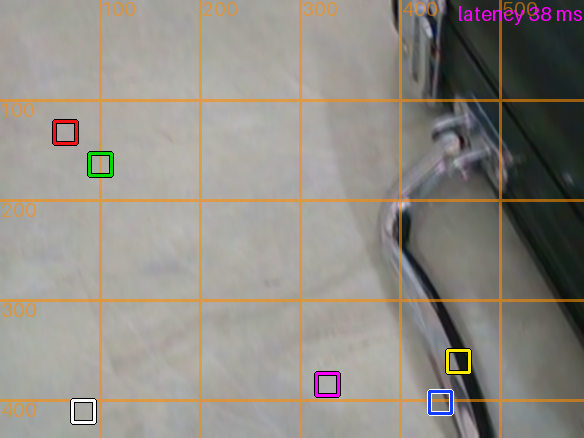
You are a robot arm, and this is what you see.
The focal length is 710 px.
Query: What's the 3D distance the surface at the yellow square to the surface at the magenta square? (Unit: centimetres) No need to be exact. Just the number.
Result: 3
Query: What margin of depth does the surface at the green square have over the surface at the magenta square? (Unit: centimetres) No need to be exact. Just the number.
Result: 7
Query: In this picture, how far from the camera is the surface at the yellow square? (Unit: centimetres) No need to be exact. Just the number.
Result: 18
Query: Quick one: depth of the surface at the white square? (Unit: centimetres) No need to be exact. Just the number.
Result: 19
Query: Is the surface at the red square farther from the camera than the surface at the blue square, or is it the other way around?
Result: surface at the red square
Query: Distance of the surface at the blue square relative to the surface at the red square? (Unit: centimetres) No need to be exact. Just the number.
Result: 17
